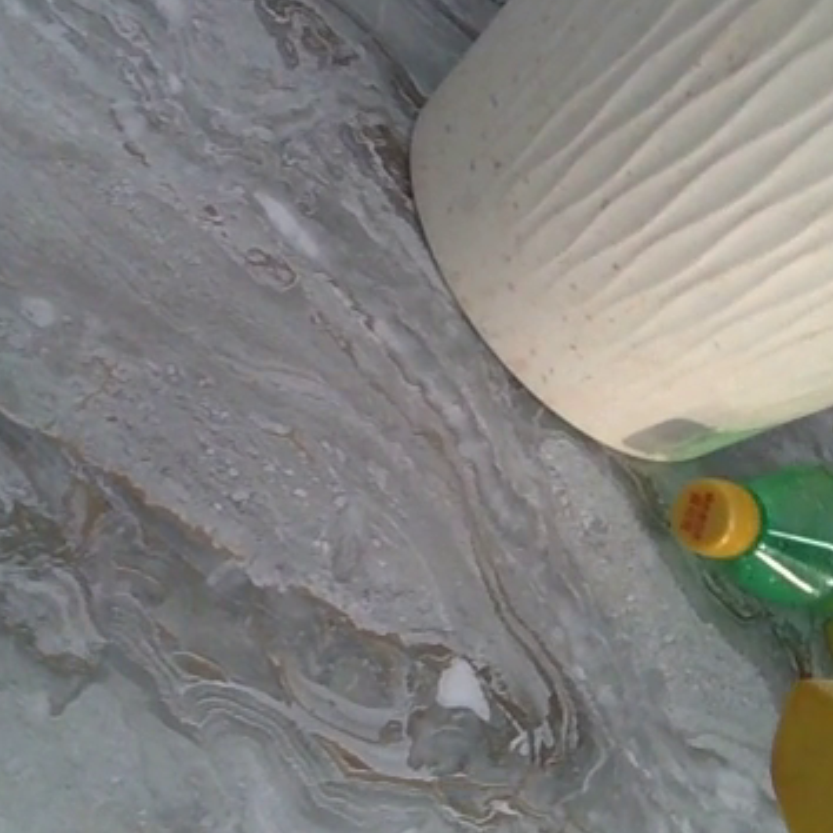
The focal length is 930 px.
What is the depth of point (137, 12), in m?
0.364
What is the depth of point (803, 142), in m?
0.272
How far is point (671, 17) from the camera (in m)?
0.291
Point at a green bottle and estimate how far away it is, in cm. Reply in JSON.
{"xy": [812, 537], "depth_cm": 36.3}
